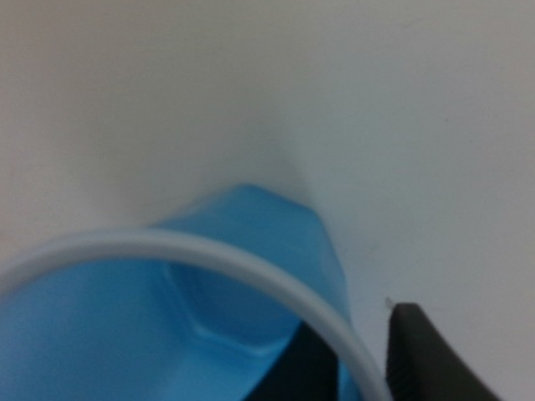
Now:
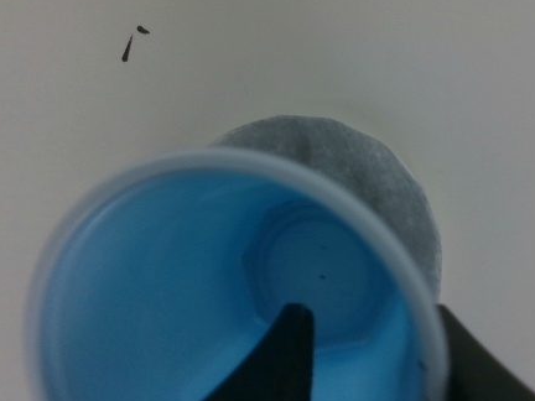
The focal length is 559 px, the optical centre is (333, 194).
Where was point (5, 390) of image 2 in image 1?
out of view
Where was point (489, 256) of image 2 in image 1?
out of view
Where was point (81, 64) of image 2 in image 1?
out of view
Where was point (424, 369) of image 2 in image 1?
on the gripper
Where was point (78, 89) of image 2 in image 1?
out of view
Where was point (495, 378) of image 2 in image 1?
on the gripper
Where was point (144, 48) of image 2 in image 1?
out of view
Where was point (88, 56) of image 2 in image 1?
out of view
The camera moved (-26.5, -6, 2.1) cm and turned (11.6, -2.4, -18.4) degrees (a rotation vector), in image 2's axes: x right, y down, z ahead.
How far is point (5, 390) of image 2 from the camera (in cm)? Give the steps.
In image 1: out of view, so can't triangulate
Estimated depth: about 19.6 cm
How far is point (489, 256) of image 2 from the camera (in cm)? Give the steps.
In image 1: out of view, so can't triangulate
Estimated depth: about 17.0 cm
